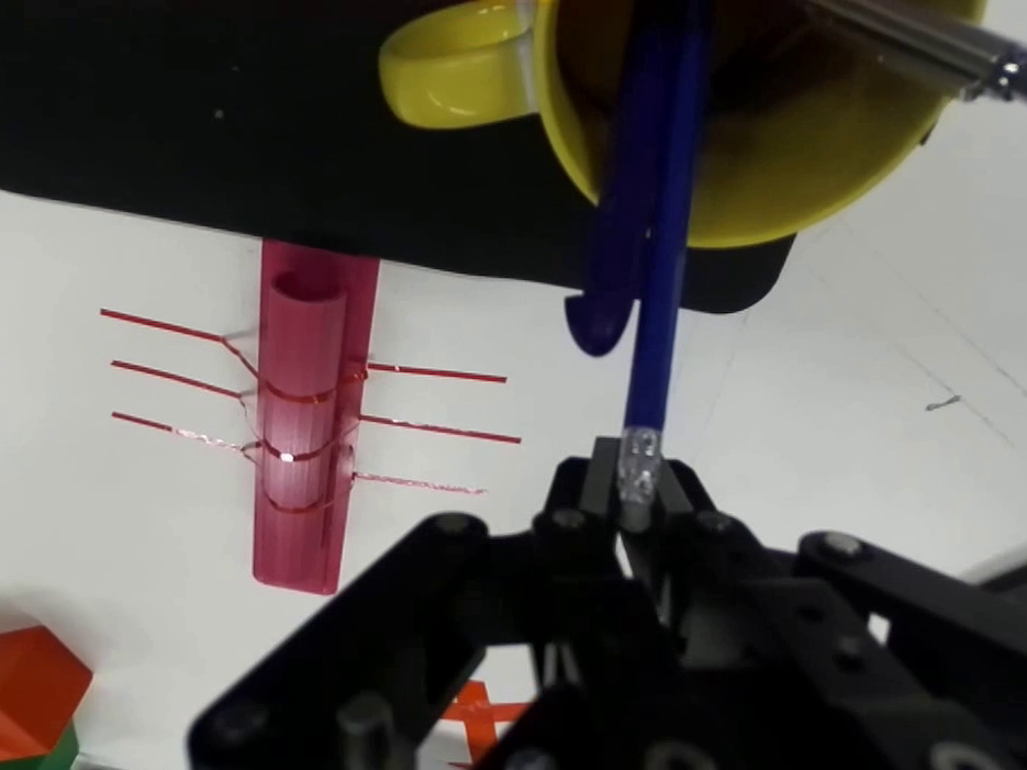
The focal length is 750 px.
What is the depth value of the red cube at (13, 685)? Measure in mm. 402mm.
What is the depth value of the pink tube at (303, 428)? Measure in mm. 297mm.
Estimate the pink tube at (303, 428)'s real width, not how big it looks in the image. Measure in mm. 43mm.
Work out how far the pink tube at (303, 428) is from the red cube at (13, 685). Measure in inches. 9.9in.
